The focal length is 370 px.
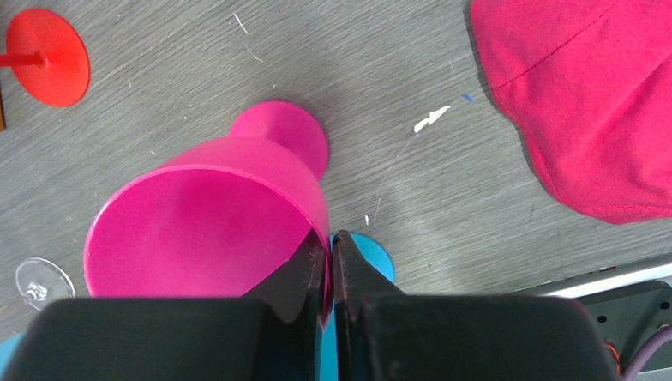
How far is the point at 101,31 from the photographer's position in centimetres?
28.3

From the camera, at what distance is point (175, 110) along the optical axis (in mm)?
293

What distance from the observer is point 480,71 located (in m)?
0.244

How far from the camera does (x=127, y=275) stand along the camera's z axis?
0.438ft

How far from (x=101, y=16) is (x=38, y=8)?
0.054 meters

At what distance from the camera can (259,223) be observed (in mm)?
174

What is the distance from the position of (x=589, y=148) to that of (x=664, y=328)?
159 mm

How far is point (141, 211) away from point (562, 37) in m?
0.216

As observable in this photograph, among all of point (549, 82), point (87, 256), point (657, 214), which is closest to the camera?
point (87, 256)

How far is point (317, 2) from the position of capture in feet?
0.815

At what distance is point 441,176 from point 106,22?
0.278m

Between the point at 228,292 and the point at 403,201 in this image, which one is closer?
the point at 228,292

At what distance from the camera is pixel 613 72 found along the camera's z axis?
0.607 feet

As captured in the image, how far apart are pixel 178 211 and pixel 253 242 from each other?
1.45 inches

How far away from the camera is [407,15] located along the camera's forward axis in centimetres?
24.1

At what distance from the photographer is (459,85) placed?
249mm

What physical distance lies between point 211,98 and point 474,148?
7.82 inches

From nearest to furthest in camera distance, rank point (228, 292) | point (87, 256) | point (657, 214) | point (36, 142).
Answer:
point (87, 256) → point (228, 292) → point (657, 214) → point (36, 142)

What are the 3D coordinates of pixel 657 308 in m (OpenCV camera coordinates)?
(0.230, 0.084, 0.262)

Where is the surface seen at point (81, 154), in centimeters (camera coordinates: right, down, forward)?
(-22.4, -3.1, 32.3)

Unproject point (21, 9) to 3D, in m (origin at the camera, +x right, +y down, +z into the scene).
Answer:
(-0.247, -0.142, 0.289)

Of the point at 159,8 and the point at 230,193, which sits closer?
the point at 230,193

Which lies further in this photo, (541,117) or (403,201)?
(403,201)
